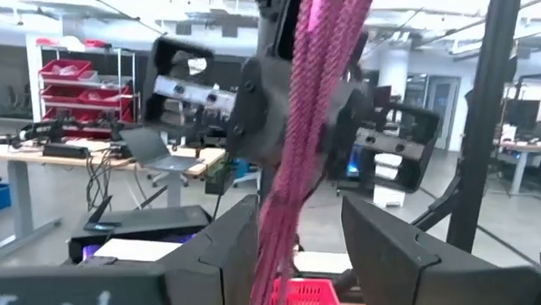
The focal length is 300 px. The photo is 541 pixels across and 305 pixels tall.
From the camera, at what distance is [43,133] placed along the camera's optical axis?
2.071 meters

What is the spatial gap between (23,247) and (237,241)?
3054 millimetres

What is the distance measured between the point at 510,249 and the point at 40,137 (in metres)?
3.965

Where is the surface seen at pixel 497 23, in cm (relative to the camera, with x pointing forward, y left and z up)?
(46.4, -36.4, 20.6)

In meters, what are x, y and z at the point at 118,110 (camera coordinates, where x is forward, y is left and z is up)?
(4.463, 2.280, 0.627)

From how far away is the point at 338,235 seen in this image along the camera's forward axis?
2.859 m

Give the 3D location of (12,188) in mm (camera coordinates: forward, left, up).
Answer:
(2287, 1995, -275)

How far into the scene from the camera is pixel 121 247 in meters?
0.701

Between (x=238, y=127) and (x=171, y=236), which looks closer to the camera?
(x=238, y=127)

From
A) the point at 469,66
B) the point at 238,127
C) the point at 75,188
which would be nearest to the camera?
the point at 238,127

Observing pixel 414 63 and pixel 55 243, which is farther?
pixel 414 63

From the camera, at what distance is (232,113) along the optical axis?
0.164 meters

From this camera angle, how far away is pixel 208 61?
183 millimetres

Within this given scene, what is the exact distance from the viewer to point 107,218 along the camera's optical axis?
123.2 centimetres

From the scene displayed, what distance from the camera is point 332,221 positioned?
10.423 ft

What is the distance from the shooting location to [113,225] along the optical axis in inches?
46.38

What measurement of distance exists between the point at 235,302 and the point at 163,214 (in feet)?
4.479

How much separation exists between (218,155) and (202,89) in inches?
81.24

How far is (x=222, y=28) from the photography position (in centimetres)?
469.6

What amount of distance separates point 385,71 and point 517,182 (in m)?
2.410

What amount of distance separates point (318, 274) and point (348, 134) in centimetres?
55.2

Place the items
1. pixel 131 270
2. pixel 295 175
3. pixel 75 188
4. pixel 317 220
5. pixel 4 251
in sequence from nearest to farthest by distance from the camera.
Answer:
pixel 131 270 → pixel 295 175 → pixel 4 251 → pixel 317 220 → pixel 75 188

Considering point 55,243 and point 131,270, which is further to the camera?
point 55,243
